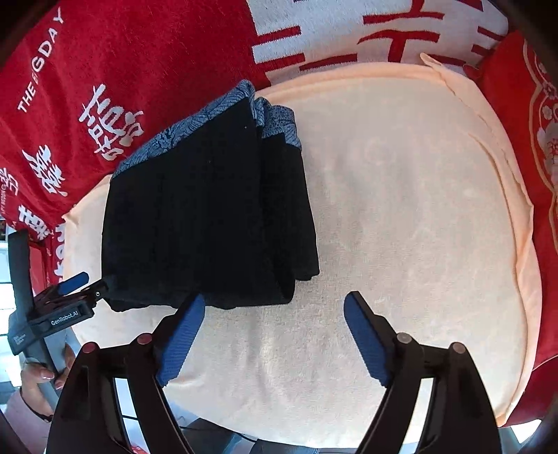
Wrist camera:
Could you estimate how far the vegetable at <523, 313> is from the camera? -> not in this picture
